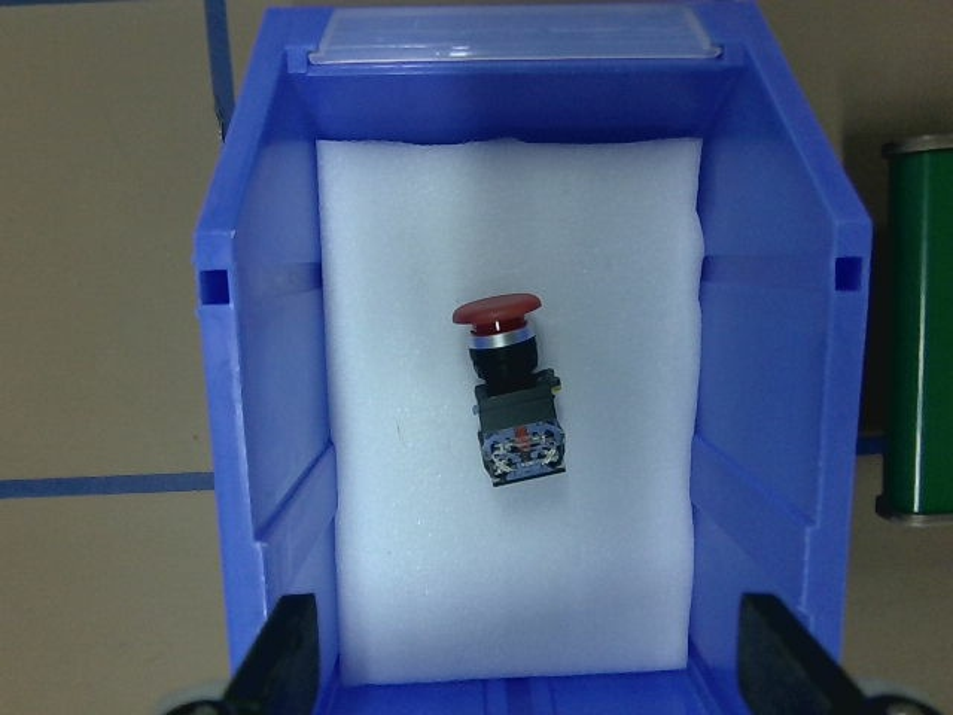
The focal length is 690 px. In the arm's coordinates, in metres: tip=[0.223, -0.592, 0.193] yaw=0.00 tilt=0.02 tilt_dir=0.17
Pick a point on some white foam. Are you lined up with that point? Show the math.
White foam: at (551, 574)
Spot straight below the gripper: (504, 459)
Error right in the picture ≈ 0.023 m
Error up in the picture ≈ -0.066 m
Picture right, in the arm's axes = (cos(yaw), sin(yaw)) = (cos(0.00), sin(0.00)) = (1.000, 0.000)
Picture up, in the arm's axes = (-sin(yaw), cos(yaw)) = (0.000, 1.000)
Move = error right × picture right + error up × picture up = 0.023 × (1.000, 0.000) + (-0.066) × (0.000, 1.000) = (0.023, -0.066) m
Goal = tip + move = (0.223, -0.592) + (0.023, -0.066) = (0.246, -0.658) m
Length of the move = √(0.023² + (-0.066)²) = 0.070 m
Lined up (within 0.02 m)? 0.070 ≥ 0.02, so no
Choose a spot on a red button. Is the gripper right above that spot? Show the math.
Red button: at (498, 313)
Spot straight below the gripper: (504, 459)
Error right in the picture ≈ -0.002 m
Error up in the picture ≈ 0.063 m
Picture right, in the arm's axes = (cos(yaw), sin(yaw)) = (cos(0.00), sin(0.00)) = (1.000, 0.000)
Picture up, in the arm's axes = (-sin(yaw), cos(yaw)) = (0.000, 1.000)
Move = error right × picture right + error up × picture up = -0.002 × (1.000, 0.000) + 0.063 × (0.000, 1.000) = (-0.002, 0.063) m
Goal = tip + move = (0.223, -0.592) + (-0.002, 0.063) = (0.221, -0.529) m
Length of the move = √((-0.002)² + 0.063²) = 0.063 m
Lined up (within 0.02 m)? 0.063 ≥ 0.02, so no
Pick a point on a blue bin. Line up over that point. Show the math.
Blue bin: at (782, 291)
Spot straight below the gripper: (504, 459)
Error right in the picture ≈ 0.095 m
Error up in the picture ≈ 0.070 m
Picture right, in the arm's axes = (cos(yaw), sin(yaw)) = (cos(0.00), sin(0.00)) = (1.000, 0.000)
Picture up, in the arm's axes = (-sin(yaw), cos(yaw)) = (0.000, 1.000)
Move = error right × picture right + error up × picture up = 0.095 × (1.000, 0.000) + 0.070 × (0.000, 1.000) = (0.095, 0.070) m
Goal = tip + move = (0.223, -0.592) + (0.095, 0.070) = (0.318, -0.522) m
Length of the move = √(0.095² + 0.070²) = 0.118 m
Lined up to begin with (within 0.02 m)? 0.118 ≥ 0.02, so no
